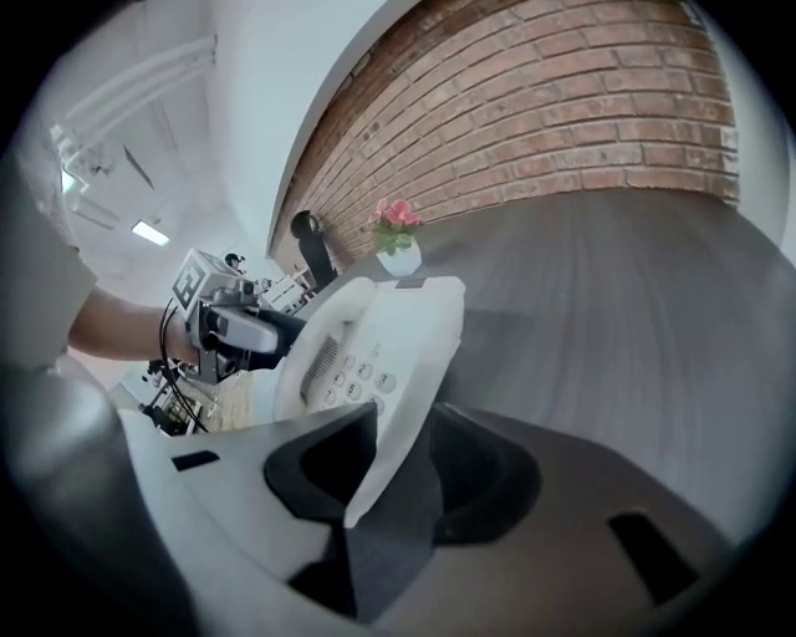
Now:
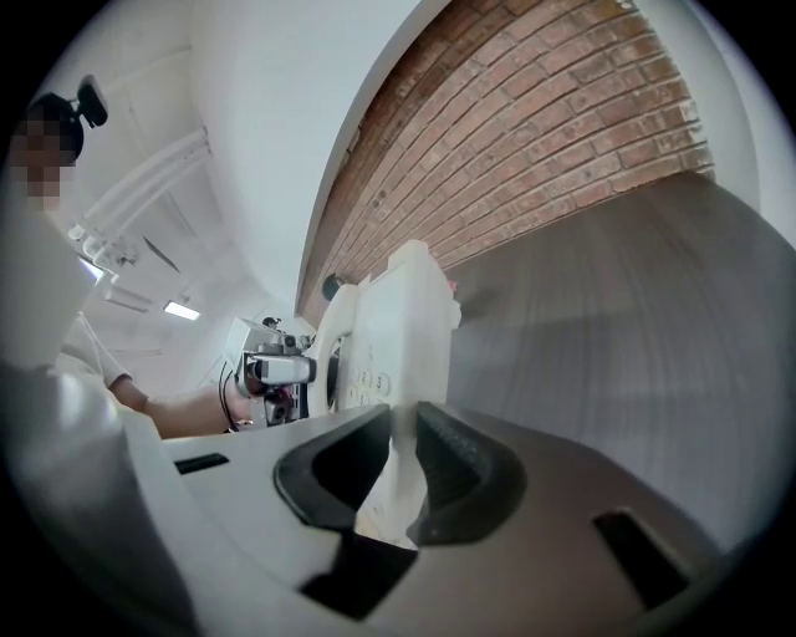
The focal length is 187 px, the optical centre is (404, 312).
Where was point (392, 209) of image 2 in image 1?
[381, 145]
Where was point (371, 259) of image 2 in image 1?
[349, 200]
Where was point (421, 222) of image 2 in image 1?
[409, 164]
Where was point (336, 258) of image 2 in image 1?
[314, 194]
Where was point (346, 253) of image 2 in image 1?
[325, 189]
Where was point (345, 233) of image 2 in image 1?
[327, 166]
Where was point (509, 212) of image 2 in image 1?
[506, 172]
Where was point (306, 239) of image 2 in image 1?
[285, 166]
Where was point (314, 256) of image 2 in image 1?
[292, 190]
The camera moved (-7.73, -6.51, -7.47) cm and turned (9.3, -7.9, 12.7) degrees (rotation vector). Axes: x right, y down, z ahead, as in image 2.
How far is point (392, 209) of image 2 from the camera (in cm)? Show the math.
Match in image 1: (381, 145)
Lens distortion: too large to triangulate
Estimated depth ≈ 78.3 cm
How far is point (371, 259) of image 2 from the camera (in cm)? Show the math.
Match in image 1: (349, 200)
Lens distortion: too large to triangulate
Estimated depth ≈ 114.7 cm
